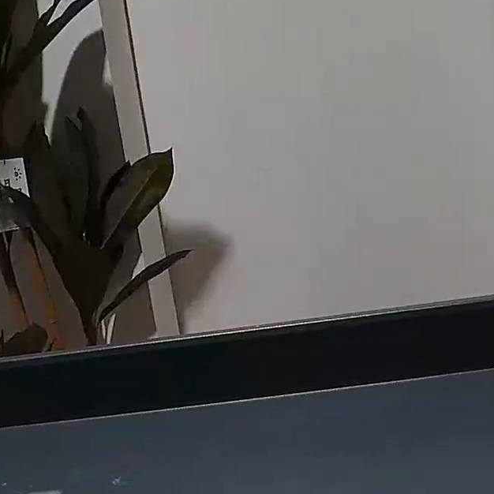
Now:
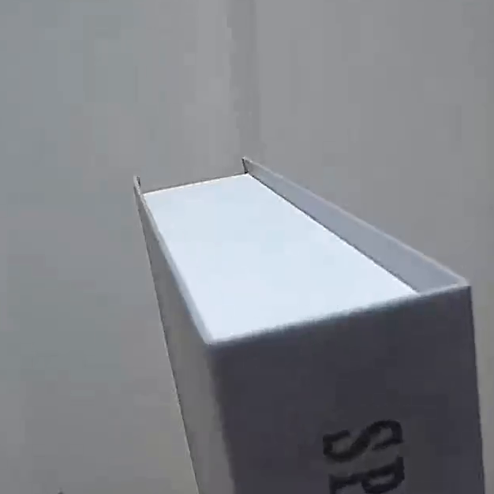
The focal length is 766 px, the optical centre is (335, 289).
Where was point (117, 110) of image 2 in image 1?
out of view
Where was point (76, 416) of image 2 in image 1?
[358, 279]
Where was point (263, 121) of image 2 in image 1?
out of view
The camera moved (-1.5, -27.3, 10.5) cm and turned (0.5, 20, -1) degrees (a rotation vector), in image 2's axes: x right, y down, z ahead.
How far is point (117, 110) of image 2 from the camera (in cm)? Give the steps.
Match in image 1: out of view, so can't triangulate
Estimated depth ≈ 145.4 cm
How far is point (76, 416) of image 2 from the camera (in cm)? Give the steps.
Match in image 1: (358, 279)
Lens distortion: small
With the camera's turn undone = (358, 279) rotated by (-0.5, -20, 1) degrees = (82, 283)
Parallax in y = 283 − 416 = -133 px
Pixels from centre = 283 − 289 = -6 px
Depth = (focal length × move down − pixels from centre × move ahead) ÷ parallax = (766 × (-27.3) − (-6) × 10.5) ÷ (-133) = (-20911.8 − (-63)) ÷ (-133) = -20848.8 ÷ (-133) = 156.8 cm
